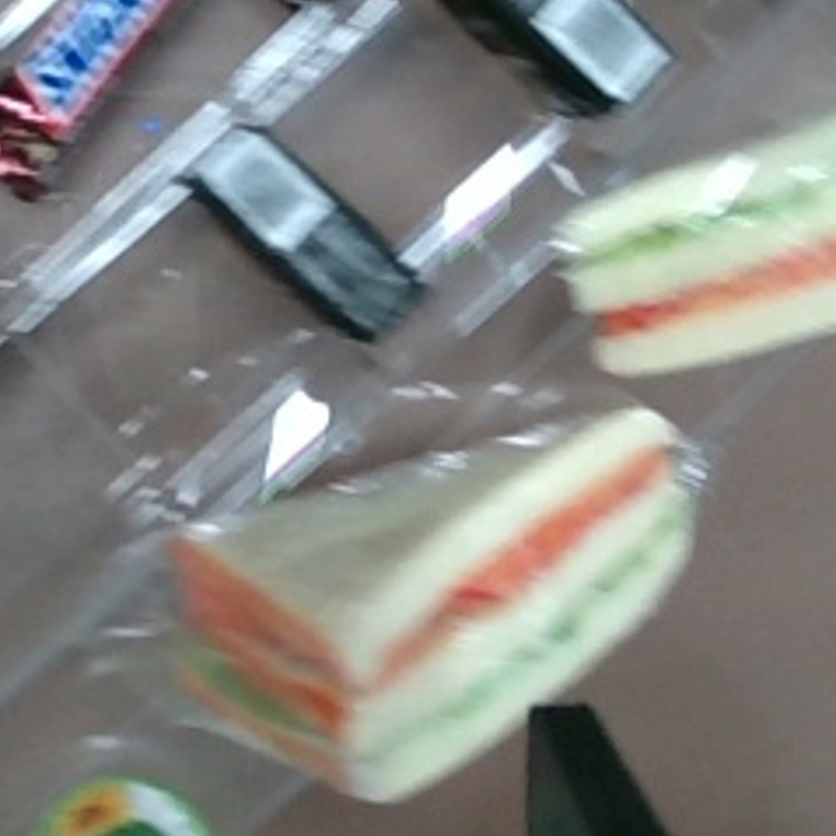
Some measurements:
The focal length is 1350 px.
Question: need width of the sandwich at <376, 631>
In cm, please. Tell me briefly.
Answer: Approximately 6.8 centimeters.

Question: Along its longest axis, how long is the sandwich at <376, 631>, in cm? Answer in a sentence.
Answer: That's around 14.0 centimeters.

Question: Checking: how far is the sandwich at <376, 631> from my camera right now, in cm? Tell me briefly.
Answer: Roughly 27.9 centimeters from the viewpoint.

